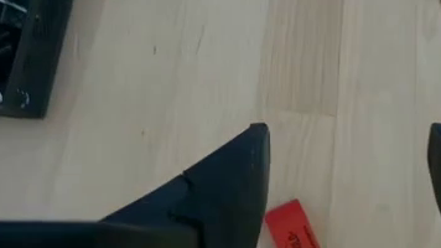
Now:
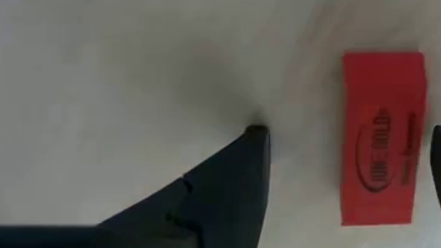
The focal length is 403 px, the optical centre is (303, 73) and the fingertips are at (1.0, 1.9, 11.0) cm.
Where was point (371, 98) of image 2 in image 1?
[282, 227]
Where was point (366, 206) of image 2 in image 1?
out of view
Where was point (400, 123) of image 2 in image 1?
[303, 234]
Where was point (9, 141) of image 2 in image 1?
out of view
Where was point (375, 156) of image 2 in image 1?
out of view
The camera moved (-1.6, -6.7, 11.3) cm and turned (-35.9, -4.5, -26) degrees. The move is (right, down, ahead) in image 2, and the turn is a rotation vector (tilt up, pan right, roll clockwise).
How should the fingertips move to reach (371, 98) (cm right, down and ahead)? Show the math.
In image 1: (282, 227)
Lens distortion: small
With the camera's turn undone = (282, 227) rotated by (35.9, 4.5, 26) degrees = (308, -43)
Shift in y = -43 − 98 = -141 px
Pixels from centre = -43 − 73 = -116 px
Depth = (focal length × move down − pixels from centre × move ahead) / shift = (403 × (-6.7) − (-116) × 11.3) / (-141) = (-2700.1 − (-1310.8)) / (-141) = -1389.3 / (-141) = 9.9 cm
Right of the camera = (x − centre x) × depth / focal length = (371 − 303) × 9.9 / 403 = 1.7 cm
Down from the camera = (y − centre y) × depth / focal length = (98 − 73) × 9.9 / 403 = 0.6 cm
Offset = (right, down, depth) − fingertips = (1.7, 0.6, 9.9) − (1.0, 1.9, 11.0) = (0.7, -1.3, -1.1) cm
Between the fingers? maybe
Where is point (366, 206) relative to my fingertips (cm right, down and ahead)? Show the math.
In image 1: out of view, so can't triangulate
Depth ≈ 11.1 cm
Right of the camera = (x − centre x) × depth / focal length = (366 − 303) × 11.1 / 403 = 1.7 cm
Down from the camera = (y − centre y) × depth / focal length = (206 − 73) × 11.1 / 403 = 3.7 cm
Offset = (right, down, depth) − fingertips = (1.7, 3.7, 11.1) − (1.0, 1.9, 11.0) = (0.7, 1.8, 0.1) cm
Between the fingers? maybe
